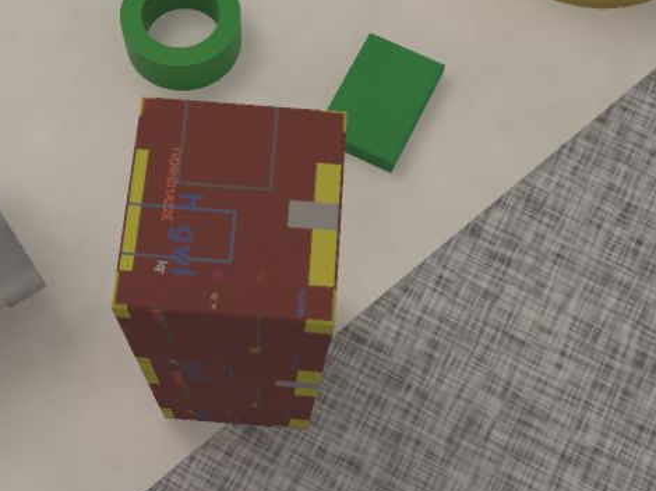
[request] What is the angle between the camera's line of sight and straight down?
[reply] 22°
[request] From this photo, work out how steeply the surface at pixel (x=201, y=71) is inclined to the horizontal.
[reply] 90°
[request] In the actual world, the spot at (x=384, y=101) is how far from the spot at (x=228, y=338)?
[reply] 18 centimetres
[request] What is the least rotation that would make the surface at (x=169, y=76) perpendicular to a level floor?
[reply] 0°
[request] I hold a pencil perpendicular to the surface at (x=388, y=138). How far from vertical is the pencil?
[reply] 0°
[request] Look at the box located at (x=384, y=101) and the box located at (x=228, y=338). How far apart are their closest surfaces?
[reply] 6 centimetres
